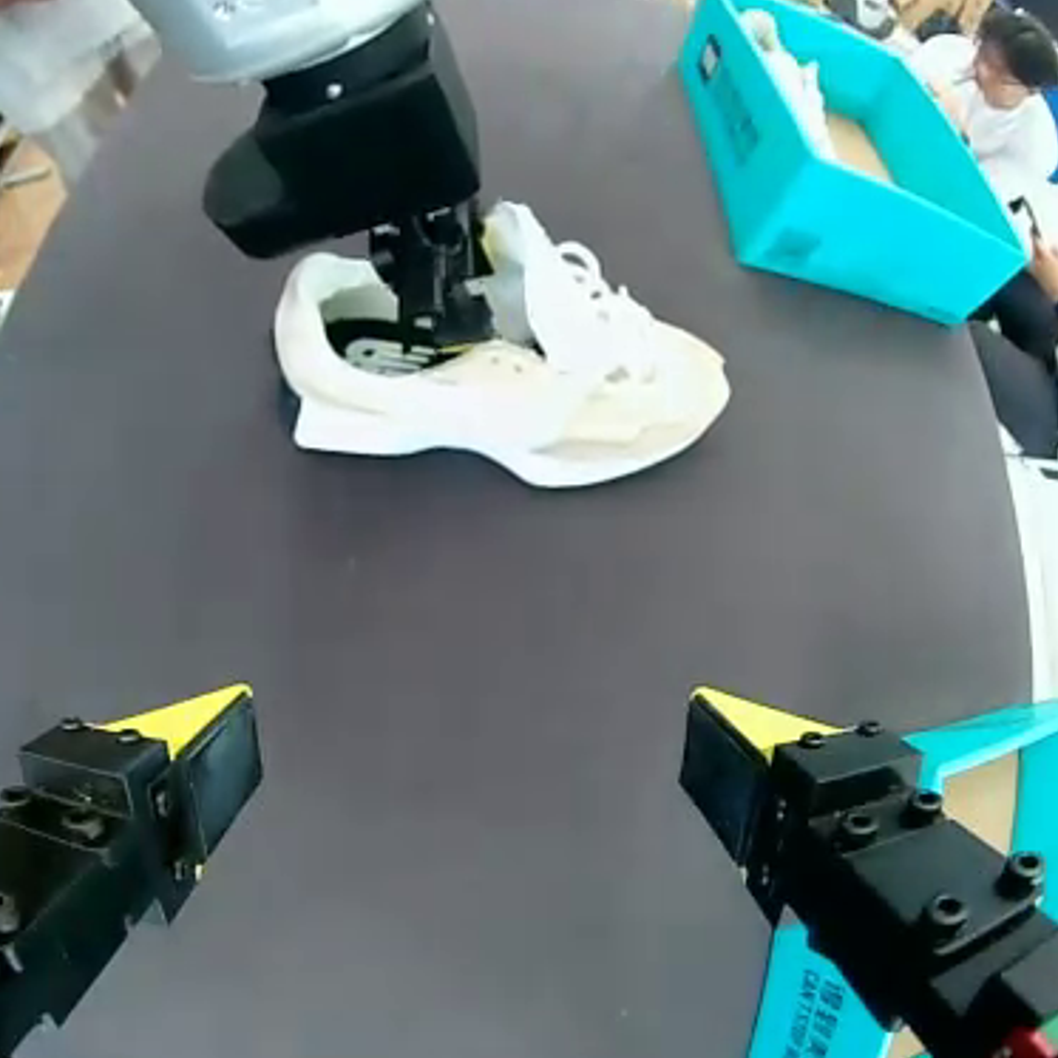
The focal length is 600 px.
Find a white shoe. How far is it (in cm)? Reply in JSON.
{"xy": [619, 392], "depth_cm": 33.0}
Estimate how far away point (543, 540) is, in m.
0.373
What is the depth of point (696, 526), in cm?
38.6
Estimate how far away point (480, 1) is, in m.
0.606
